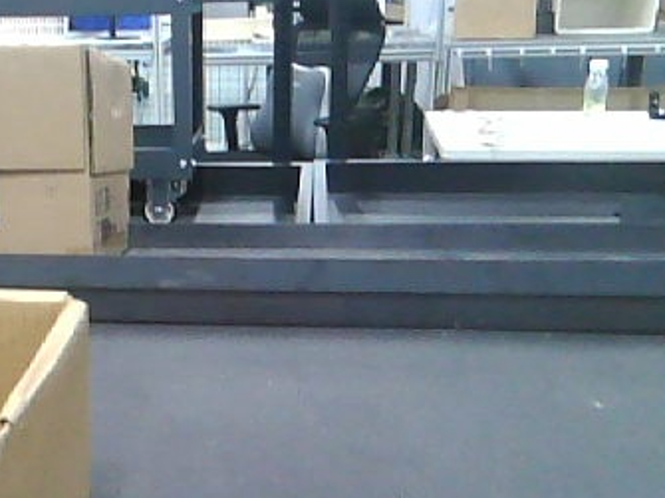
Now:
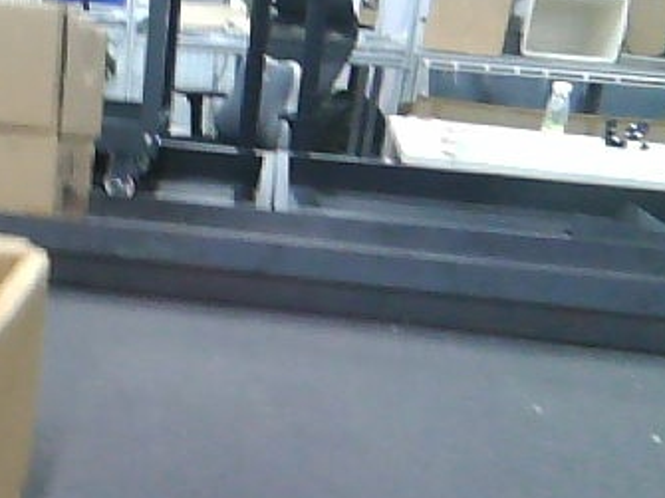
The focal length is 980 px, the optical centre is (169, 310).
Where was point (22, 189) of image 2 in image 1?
[62, 230]
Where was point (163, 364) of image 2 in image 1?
[215, 391]
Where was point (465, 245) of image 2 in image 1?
[510, 239]
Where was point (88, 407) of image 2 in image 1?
[144, 443]
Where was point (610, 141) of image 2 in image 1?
[654, 114]
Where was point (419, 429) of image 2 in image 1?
[477, 436]
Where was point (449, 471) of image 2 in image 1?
[511, 477]
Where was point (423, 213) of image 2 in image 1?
[467, 208]
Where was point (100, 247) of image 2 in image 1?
[143, 279]
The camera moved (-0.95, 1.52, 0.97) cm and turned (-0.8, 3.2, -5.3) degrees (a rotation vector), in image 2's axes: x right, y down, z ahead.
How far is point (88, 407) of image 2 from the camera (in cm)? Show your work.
Match in image 1: (144, 443)
Lens distortion: small
With the camera's turn undone = (144, 443) rotated by (0.8, -3.2, 5.3) degrees = (78, 424)
Shift in y = 424 − 407 = 17 px
Pixels from centre = 424 − 310 = 114 px
Depth = (focal length × move down − pixels from centre × move ahead) / shift = (980 × 1.52 − 114 × 0.97) / 17 = (1489.6 − 110.58) / 17 = 1379.02 / 17 = 81.1 cm
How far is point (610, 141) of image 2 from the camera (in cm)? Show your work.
Match in image 1: (654, 114)
Lens distortion: small
With the camera's turn undone = (654, 114) rotated by (0.8, -3.2, 5.3) degrees = (605, 147)
Shift in y = 147 − 141 = 6 px, too small to triangulate
Estimated depth ≈ 251.7 cm
